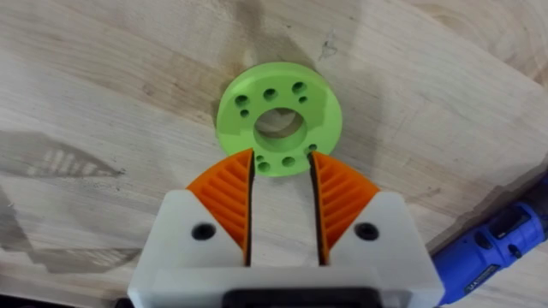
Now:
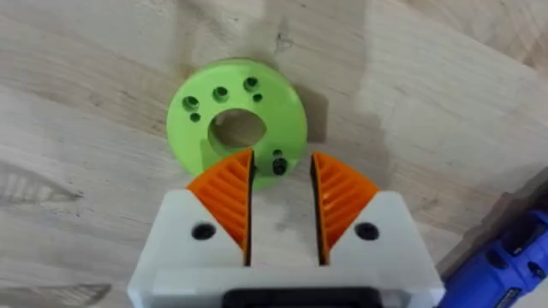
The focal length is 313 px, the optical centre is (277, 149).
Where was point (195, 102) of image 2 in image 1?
[244, 99]
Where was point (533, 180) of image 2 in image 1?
[523, 177]
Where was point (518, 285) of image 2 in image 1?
[498, 262]
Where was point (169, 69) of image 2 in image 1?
[221, 66]
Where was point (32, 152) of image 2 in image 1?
[81, 133]
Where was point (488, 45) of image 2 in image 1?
[507, 63]
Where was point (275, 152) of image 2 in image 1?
[310, 146]
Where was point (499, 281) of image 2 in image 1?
[482, 258]
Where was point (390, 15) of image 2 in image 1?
[427, 32]
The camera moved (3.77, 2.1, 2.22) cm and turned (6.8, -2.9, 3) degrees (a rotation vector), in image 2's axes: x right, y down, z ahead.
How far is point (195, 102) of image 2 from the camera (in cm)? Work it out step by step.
In image 1: (244, 99)
Lens distortion: small
With the camera's turn undone = (244, 99) rotated by (-6.8, 2.9, -3) degrees = (259, 138)
Parallax in x = 259 − 195 = 64 px
Pixels from centre = 259 − 277 = -18 px
Depth = (focal length × move right − pixels from centre × move ahead) / parallax = (313 × 3.77 − (-18) × 2.22) / 64 = (1180.01 − (-39.96)) / 64 = 1219.97 / 64 = 19.1 cm
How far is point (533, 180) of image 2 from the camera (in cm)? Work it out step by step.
In image 1: (523, 177)
Lens distortion: small
With the camera's turn undone = (523, 177) rotated by (-6.8, 2.9, -3) degrees = (556, 203)
Parallax in x = 556 − 533 = 23 px
Pixels from centre = 556 − 277 = 279 px
Depth = (focal length × move right − pixels from centre × move ahead) / parallax = (313 × 3.77 − 279 × 2.22) / 23 = (1180.01 − 619.38) / 23 = 560.63 / 23 = 24.4 cm
